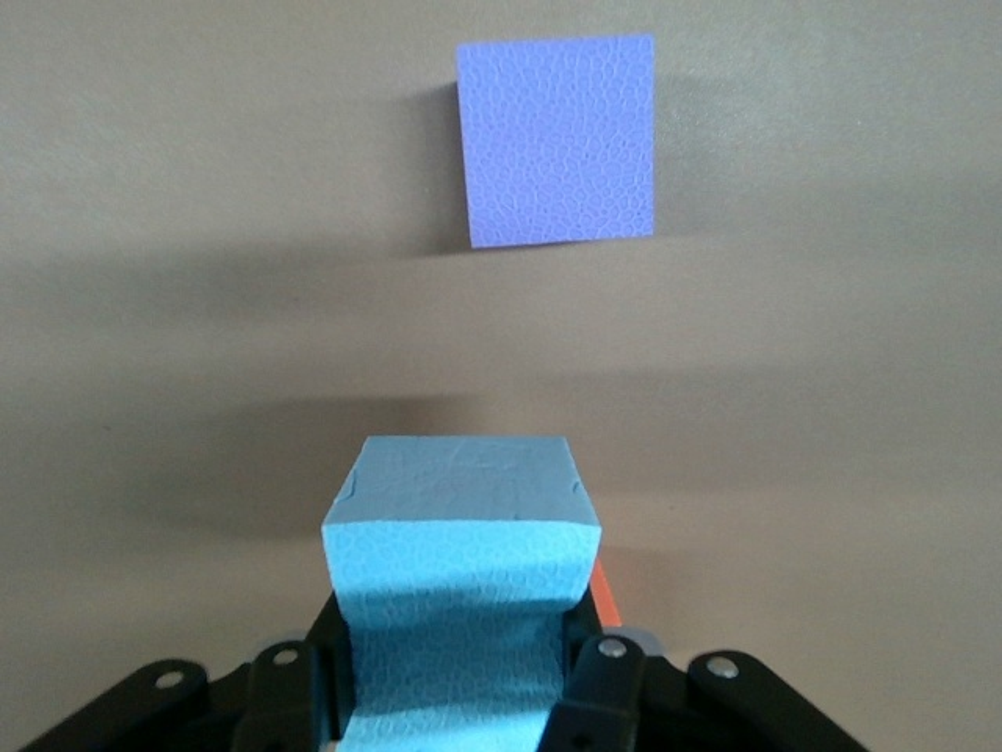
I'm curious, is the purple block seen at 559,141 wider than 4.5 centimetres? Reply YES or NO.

YES

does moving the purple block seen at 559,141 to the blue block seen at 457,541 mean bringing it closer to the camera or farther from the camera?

closer

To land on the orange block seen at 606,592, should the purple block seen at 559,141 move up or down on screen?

down

